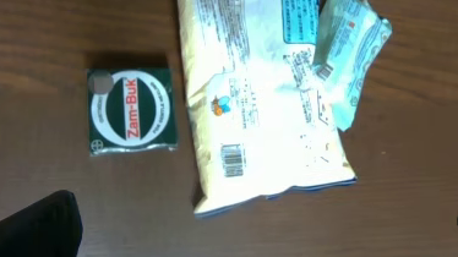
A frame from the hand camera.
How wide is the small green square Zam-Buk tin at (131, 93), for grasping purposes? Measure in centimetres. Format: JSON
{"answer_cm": 5.9}

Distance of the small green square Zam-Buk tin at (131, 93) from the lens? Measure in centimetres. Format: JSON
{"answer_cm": 29.4}

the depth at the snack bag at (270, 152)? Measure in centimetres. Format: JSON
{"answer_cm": 30.5}

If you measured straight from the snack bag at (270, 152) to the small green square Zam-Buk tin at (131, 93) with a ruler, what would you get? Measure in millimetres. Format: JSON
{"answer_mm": 113}

